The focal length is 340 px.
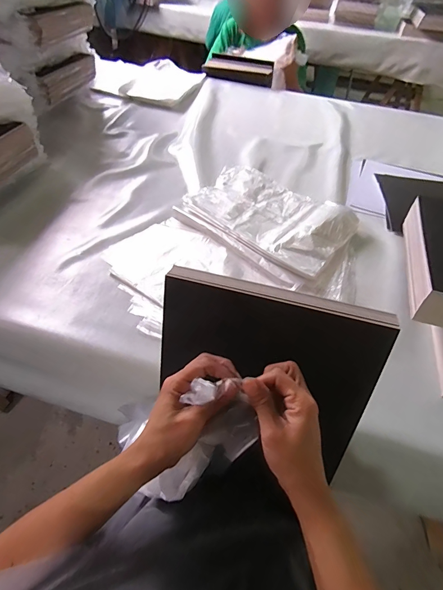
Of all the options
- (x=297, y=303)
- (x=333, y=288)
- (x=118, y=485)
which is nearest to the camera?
(x=118, y=485)

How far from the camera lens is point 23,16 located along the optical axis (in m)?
0.828

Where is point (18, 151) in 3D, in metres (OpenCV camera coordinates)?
(-0.417, -0.294, 0.704)

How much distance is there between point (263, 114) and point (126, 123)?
1.433ft

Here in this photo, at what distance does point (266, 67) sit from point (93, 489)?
142.7 centimetres

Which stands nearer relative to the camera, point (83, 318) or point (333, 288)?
point (83, 318)

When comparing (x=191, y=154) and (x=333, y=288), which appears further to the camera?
(x=191, y=154)

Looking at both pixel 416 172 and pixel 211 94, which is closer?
pixel 416 172

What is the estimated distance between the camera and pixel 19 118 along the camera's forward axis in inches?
28.62

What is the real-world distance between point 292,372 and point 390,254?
18.54 inches

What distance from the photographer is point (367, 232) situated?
0.736 m

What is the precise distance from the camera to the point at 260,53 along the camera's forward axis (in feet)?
4.296

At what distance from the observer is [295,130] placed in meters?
1.041

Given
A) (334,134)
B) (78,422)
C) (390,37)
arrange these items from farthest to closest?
(390,37)
(78,422)
(334,134)

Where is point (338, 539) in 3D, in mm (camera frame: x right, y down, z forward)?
(96, 201, 282)

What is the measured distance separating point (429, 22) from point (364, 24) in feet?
1.219

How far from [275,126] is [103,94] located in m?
0.591

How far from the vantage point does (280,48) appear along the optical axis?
1294 millimetres

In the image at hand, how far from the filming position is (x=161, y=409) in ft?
1.066

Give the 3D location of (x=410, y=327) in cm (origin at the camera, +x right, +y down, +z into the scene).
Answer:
(31.4, 5.4, 56.8)

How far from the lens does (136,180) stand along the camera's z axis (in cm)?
82.3

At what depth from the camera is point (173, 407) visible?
322mm

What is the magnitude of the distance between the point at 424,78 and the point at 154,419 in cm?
253.6
